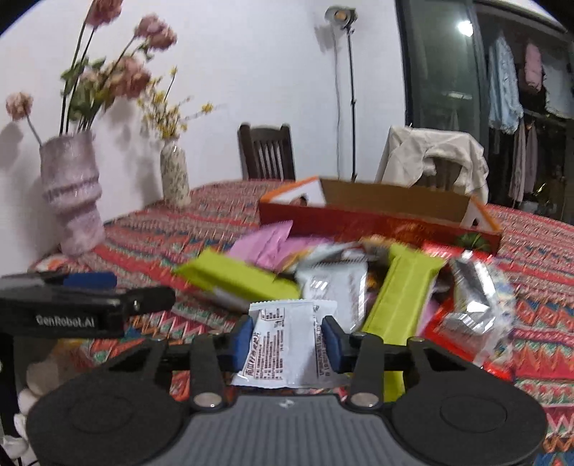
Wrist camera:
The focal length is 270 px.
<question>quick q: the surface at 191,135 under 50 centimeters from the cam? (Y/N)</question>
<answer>N</answer>
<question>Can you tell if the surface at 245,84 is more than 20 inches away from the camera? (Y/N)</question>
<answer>Y</answer>
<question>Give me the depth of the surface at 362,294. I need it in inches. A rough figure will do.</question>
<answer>9 inches</answer>
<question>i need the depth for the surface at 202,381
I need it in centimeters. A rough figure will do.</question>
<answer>6 centimeters</answer>
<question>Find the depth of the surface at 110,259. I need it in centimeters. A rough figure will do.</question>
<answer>38 centimeters</answer>
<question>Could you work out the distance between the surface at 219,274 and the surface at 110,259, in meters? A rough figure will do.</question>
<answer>0.28 meters</answer>
